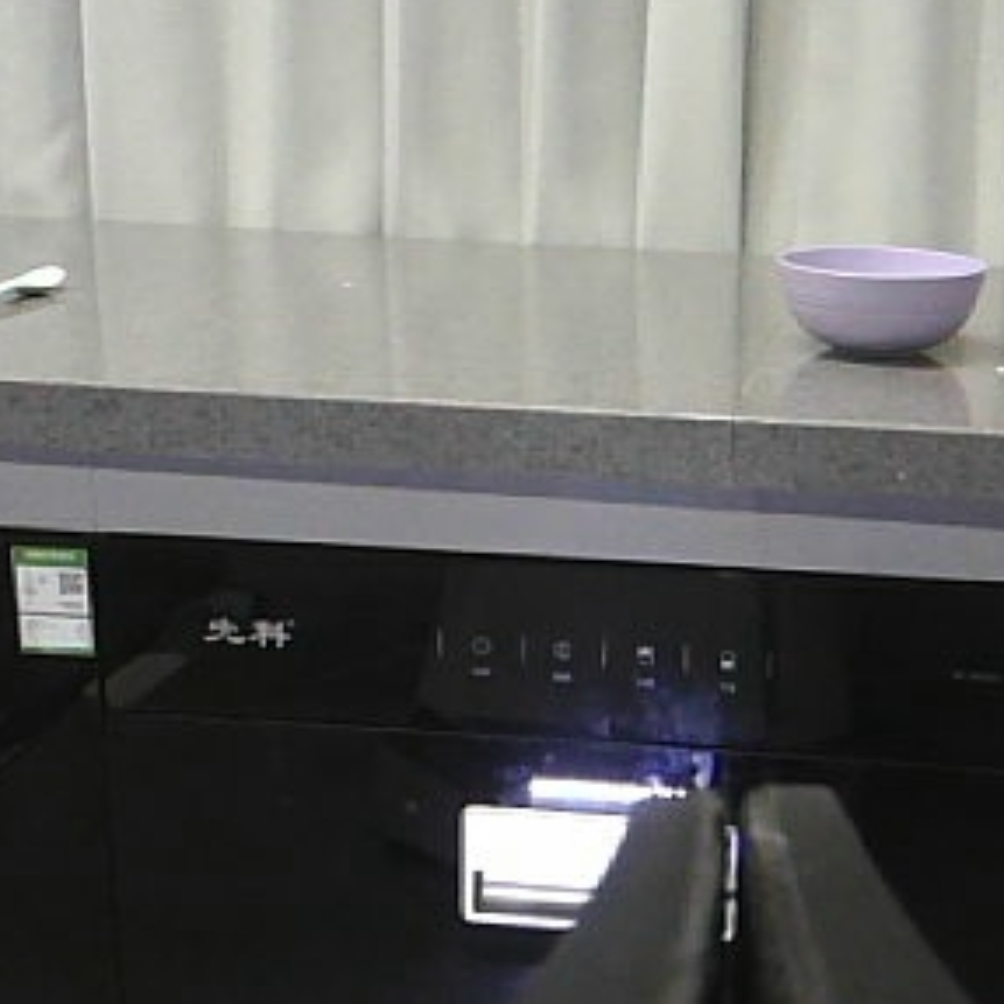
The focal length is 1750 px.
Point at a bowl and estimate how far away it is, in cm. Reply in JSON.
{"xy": [876, 302], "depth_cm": 104.8}
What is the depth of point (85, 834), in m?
1.05
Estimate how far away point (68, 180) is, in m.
1.60
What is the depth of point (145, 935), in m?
1.06
